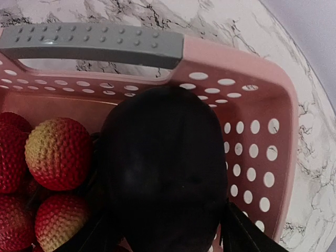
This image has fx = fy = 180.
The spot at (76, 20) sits 13.3 cm from the camera.
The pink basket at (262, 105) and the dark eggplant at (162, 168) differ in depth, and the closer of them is the dark eggplant.
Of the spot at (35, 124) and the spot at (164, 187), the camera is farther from the spot at (35, 124).
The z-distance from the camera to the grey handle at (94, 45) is 5.7 cm.
